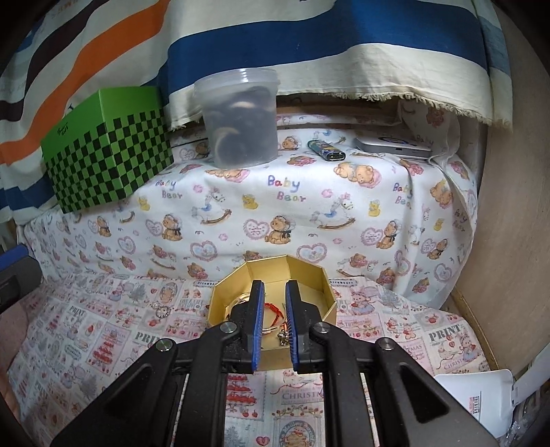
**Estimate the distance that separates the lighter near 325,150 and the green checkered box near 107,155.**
9.4 inches

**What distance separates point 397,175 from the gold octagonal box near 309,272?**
5.6 inches

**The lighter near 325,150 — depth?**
8.3 inches

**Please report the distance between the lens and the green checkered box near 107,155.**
6.4 inches

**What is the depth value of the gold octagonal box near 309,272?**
9.0 inches

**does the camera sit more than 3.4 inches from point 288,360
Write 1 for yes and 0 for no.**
1

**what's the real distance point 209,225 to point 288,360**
6.5 inches

